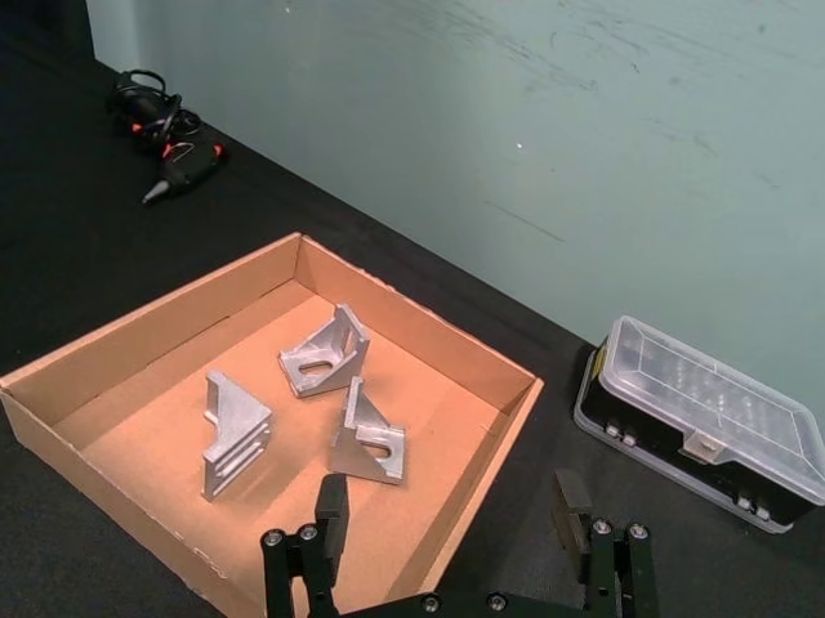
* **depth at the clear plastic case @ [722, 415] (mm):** 334
